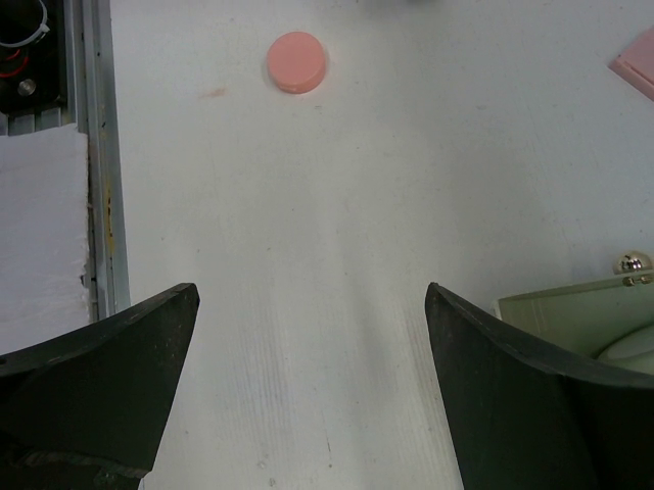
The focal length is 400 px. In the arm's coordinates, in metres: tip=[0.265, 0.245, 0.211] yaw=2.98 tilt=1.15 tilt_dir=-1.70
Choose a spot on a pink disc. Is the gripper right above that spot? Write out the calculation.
Pink disc: at (296, 56)
Spot straight below the gripper: (338, 331)
Error right in the picture ≈ -0.037 m
Error up in the picture ≈ 0.253 m
Picture right, in the arm's axes = (cos(yaw), sin(yaw)) = (cos(2.98), sin(2.98)) = (-0.987, 0.161)
Picture up, in the arm's axes = (-sin(yaw), cos(yaw)) = (-0.161, -0.987)
Move = error right * picture right + error up * picture up = -0.037 * (-0.987, 0.161) + 0.253 * (-0.161, -0.987) = (-0.004, -0.256) m
Goal = tip + move = (0.265, 0.245) + (-0.004, -0.256) = (0.261, -0.011) m
Distance to move = sqrt((-0.004)^2 + (-0.256)^2) = 0.256 m
Lined up (within 0.02 m)? 0.256 >= 0.02, so no
